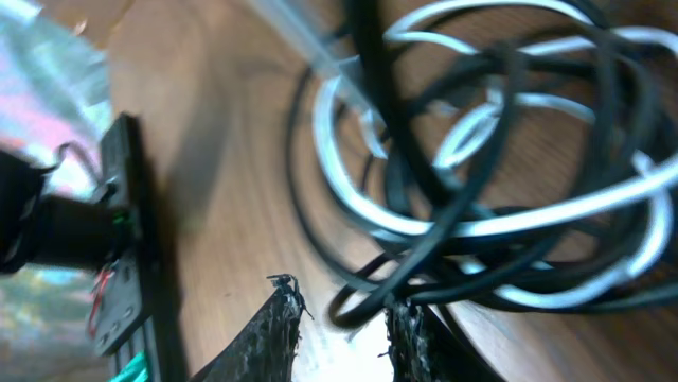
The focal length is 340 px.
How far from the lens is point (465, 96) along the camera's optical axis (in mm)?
189

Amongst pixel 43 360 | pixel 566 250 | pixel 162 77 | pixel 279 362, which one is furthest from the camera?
pixel 43 360

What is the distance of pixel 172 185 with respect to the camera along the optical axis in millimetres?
351

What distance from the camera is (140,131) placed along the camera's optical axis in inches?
17.41

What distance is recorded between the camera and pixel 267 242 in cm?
24.5

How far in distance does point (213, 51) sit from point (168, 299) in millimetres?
270

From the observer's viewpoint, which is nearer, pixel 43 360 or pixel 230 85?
pixel 230 85

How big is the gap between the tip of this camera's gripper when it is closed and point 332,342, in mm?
109

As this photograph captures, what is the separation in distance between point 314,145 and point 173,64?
31.1cm

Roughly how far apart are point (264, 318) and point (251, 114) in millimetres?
257

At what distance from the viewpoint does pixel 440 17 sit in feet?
0.715

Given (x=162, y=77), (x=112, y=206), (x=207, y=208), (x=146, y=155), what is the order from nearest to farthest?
(x=207, y=208)
(x=112, y=206)
(x=146, y=155)
(x=162, y=77)

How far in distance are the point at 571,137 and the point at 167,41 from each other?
51.3 centimetres

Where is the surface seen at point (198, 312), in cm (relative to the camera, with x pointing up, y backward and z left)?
(-9.6, -26.6, 10.6)

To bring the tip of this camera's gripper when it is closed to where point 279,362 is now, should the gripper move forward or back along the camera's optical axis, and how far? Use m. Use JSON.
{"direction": "back", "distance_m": 0.025}

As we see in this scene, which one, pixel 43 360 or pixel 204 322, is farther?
pixel 43 360

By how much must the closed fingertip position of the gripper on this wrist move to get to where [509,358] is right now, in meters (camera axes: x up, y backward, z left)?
(-0.035, -0.047, -0.072)

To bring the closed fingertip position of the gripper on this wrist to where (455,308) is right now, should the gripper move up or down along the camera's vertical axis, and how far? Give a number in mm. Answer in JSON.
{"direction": "down", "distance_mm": 21}

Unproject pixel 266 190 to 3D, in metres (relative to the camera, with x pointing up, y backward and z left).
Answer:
(-0.001, -0.263, 0.053)

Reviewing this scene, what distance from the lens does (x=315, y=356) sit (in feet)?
0.638

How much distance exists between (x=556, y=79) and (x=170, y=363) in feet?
0.994

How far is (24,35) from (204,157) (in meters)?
0.614

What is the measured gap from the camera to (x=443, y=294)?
8.9 centimetres

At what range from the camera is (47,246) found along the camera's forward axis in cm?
26.7

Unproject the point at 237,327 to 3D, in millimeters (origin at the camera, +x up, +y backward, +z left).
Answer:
(-95, -236, 67)

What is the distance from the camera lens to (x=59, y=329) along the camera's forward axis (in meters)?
1.180
